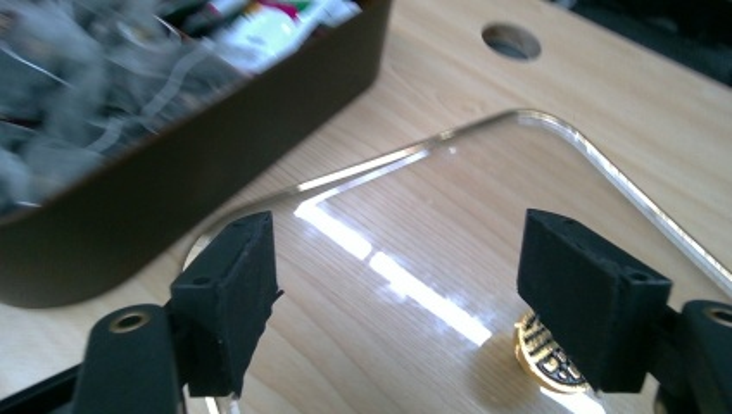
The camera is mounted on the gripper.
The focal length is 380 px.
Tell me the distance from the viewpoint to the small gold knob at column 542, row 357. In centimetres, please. 14.1 centimetres
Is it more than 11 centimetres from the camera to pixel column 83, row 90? yep
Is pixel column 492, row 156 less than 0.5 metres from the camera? yep
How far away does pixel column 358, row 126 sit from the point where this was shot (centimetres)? 22.9 centimetres
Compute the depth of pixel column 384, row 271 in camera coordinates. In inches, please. 7.1 inches
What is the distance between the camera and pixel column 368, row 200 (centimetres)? 20.1 centimetres
